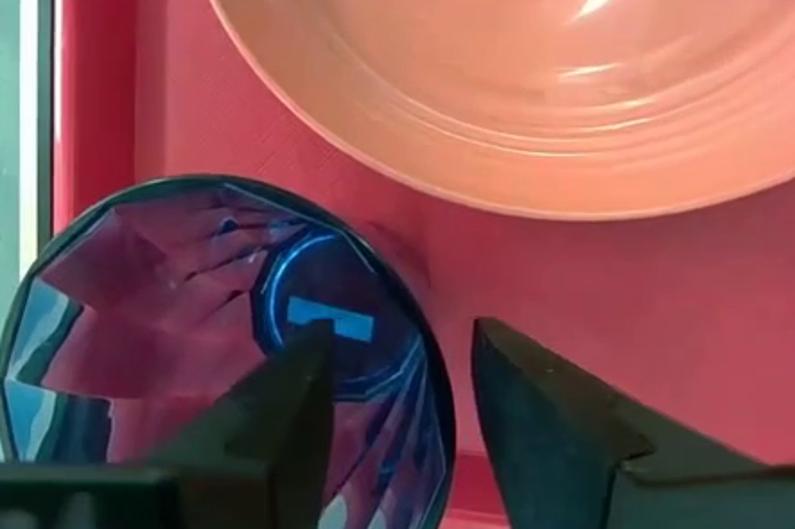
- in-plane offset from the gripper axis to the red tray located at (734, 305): 0.11 m right; 0.03 m down
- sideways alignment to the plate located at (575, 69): 0.06 m right
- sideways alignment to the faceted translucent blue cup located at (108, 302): 0.06 m left
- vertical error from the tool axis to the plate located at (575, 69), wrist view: 0.05 m up
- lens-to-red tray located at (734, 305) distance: 0.19 m
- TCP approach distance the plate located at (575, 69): 0.10 m
